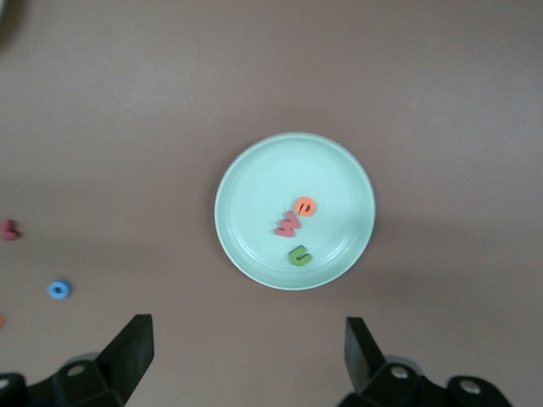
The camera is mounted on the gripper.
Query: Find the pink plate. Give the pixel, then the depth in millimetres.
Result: I can't tell, because I don't see any pink plate.
Query: Where in the image can you see the plate?
Result: 254,186
